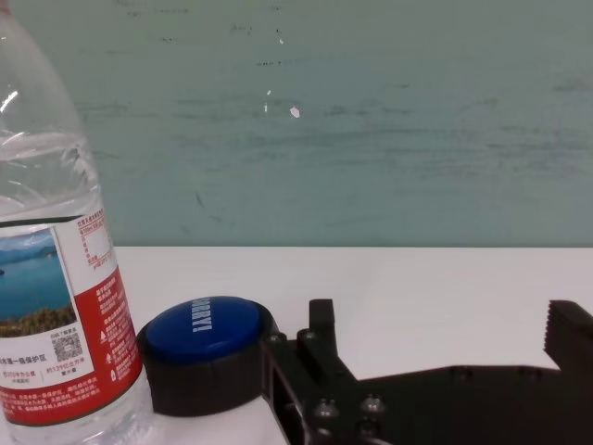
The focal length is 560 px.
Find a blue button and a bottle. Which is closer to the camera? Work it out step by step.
Blue button: at (202, 329), depth ~ 30.5 cm
Bottle: at (75, 385), depth ~ 23.8 cm
Depths: 23.8 < 30.5
Answer: bottle
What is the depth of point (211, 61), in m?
0.49
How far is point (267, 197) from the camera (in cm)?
52.1
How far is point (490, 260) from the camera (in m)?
0.45
